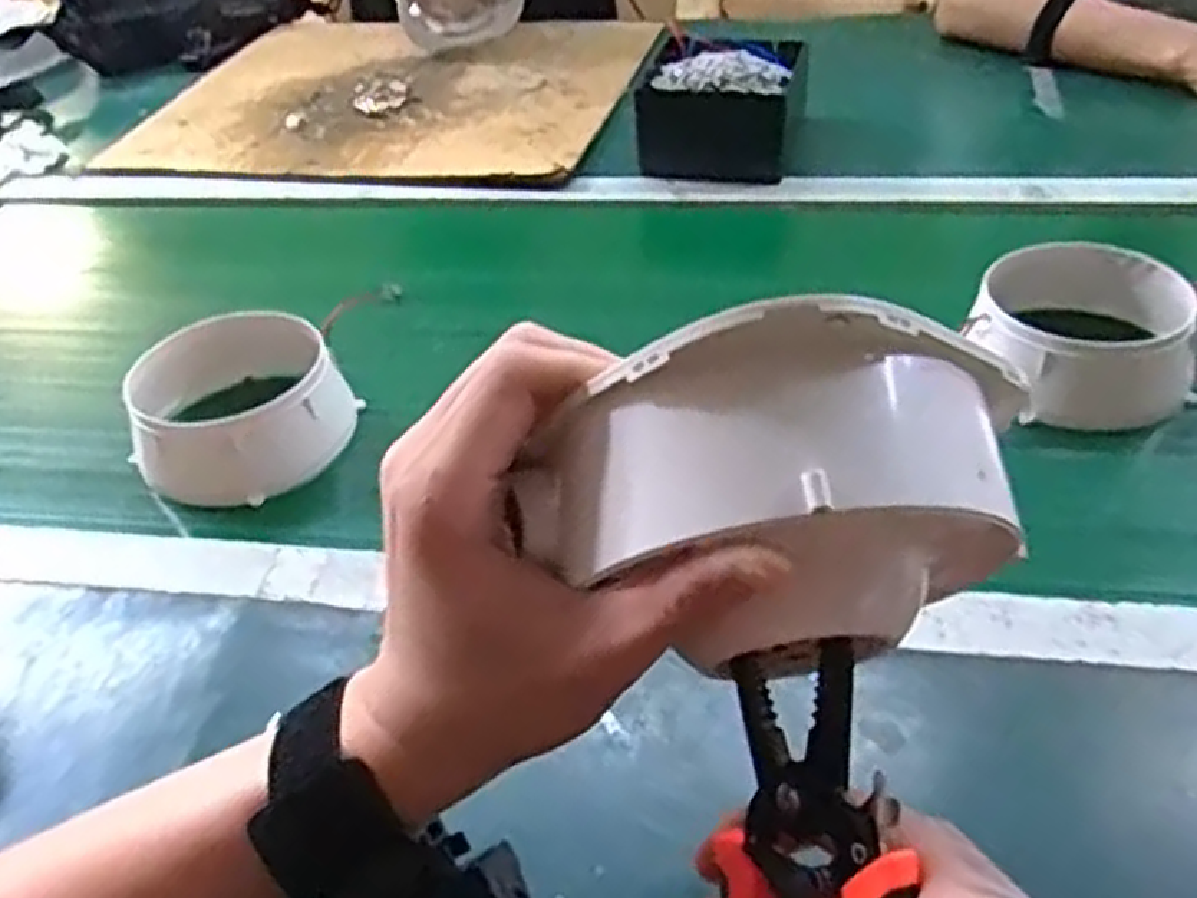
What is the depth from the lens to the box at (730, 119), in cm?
88.4
